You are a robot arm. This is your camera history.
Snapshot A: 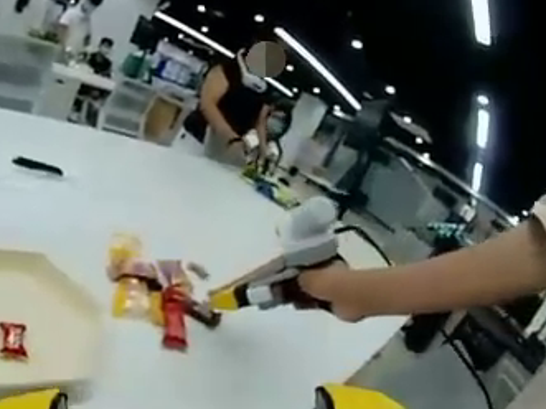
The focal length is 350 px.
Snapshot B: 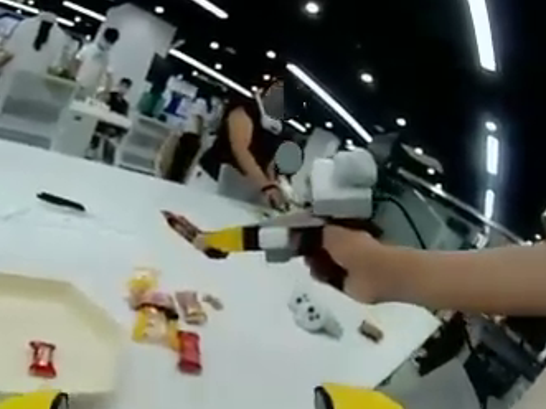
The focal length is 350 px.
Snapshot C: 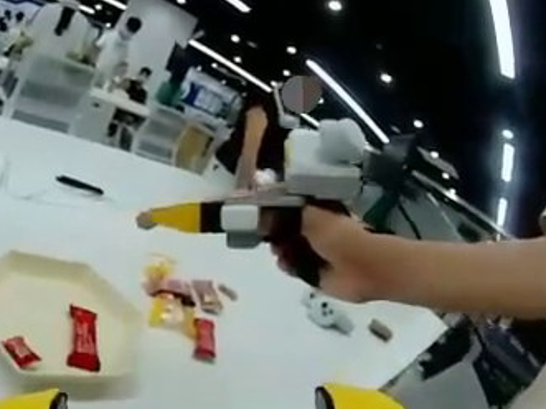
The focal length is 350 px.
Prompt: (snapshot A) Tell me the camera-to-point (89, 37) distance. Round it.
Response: 354 cm

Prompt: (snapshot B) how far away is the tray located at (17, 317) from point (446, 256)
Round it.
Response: 50 cm

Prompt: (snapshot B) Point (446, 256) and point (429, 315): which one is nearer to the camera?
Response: Point (446, 256)

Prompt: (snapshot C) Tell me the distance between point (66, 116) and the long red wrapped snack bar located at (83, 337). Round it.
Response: 190 cm

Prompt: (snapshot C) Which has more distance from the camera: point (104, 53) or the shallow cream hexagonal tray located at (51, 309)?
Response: Point (104, 53)

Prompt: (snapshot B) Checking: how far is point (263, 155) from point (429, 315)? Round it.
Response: 125 cm

